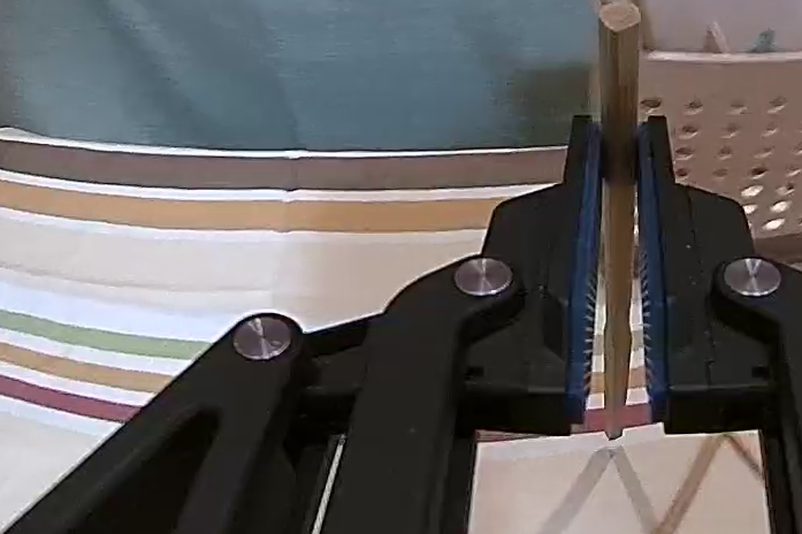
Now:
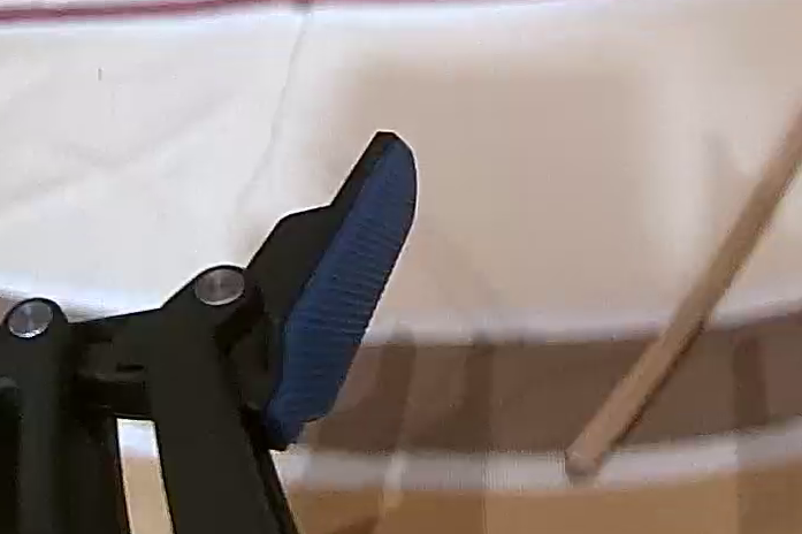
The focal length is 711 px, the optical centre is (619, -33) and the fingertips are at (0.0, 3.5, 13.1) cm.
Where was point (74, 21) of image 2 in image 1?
[61, 411]
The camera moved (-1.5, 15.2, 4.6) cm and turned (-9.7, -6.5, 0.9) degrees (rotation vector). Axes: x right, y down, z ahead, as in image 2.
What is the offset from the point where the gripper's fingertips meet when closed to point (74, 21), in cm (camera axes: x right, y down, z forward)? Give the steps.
Same point in image 1: (61, 411)
Lens distortion: too large to triangulate
Depth by eye ≈ 22.1 cm
Right of the camera ≈ -21.7 cm
Down from the camera ≈ 2.1 cm
Offset = (right, down, depth) − fingertips = (-21.7, 2.1, 22.1) − (0.0, 3.5, 13.1) = (-21.7, -1.4, 9.0) cm
If I closed now, would that point be between the fingertips? no
